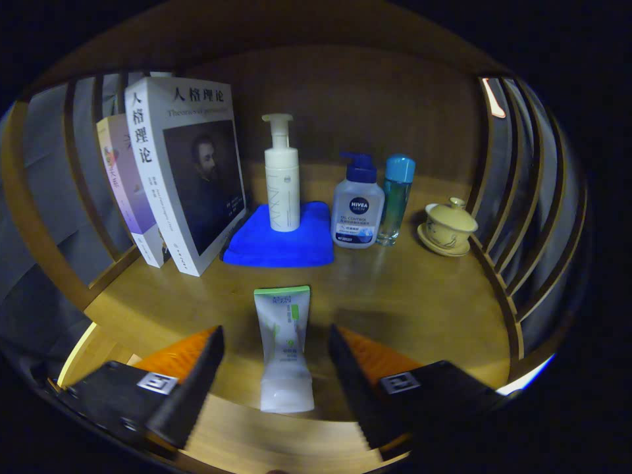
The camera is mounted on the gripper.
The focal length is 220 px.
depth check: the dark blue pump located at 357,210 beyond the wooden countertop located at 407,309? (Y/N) Y
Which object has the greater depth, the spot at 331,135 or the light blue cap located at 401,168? the spot at 331,135
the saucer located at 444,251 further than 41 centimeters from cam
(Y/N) N
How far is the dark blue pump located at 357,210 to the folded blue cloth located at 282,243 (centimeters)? about 10.1 centimeters
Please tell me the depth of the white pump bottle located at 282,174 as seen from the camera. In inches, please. about 9.8 inches
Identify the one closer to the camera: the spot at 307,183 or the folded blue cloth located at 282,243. the folded blue cloth located at 282,243
